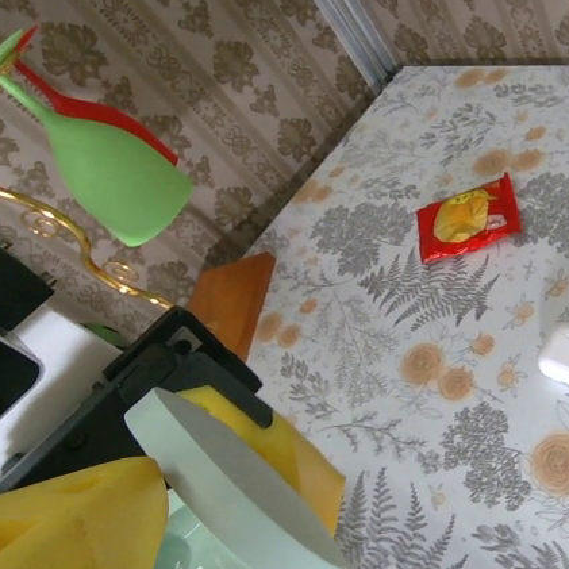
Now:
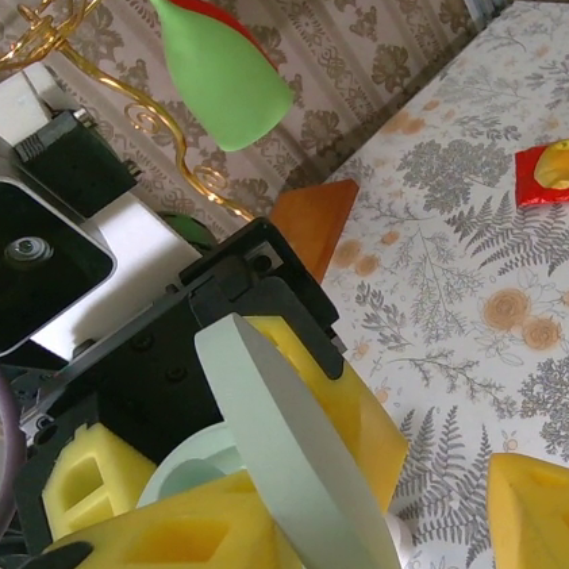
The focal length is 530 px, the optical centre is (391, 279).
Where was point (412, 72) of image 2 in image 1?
[318, 140]
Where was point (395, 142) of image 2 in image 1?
[306, 211]
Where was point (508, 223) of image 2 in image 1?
[416, 279]
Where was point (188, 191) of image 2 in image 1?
[102, 284]
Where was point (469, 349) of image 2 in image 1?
[391, 408]
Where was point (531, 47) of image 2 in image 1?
[422, 109]
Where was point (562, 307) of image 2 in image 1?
[472, 355]
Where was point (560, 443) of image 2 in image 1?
[483, 491]
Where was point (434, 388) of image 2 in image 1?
[362, 452]
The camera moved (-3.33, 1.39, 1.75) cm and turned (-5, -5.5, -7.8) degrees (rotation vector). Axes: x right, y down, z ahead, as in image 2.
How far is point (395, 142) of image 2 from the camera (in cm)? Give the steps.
In image 1: (306, 211)
Lens distortion: small
Without the rotation = (306, 211) rotated by (5, 5.5, 7.8) degrees = (370, 157)
Parallax in x = 370 - 395 = -25 px
Pixels from centre = 370 - 391 = -21 px
Depth = (focal length · move right - pixels from centre · move ahead) / parallax = (530 · (-3.33) - (-21) · 1.75) / (-25) = (-1764.9 - (-36.75)) / (-25) = -1728.15 / (-25) = 69.1 cm
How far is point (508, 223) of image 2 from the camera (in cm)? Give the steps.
In image 1: (416, 279)
Lens distortion: small
Without the rotation = (416, 279) rotated by (5, 5.5, 7.8) degrees = (470, 239)
Parallax in x = 470 - 508 = -38 px
Pixels from centre = 470 - 391 = 79 px
Depth = (focal length · move right - pixels from centre · move ahead) / parallax = (530 · (-3.33) - 79 · 1.75) / (-38) = (-1764.9 - 138.25) / (-38) = -1903.15 / (-38) = 50.1 cm
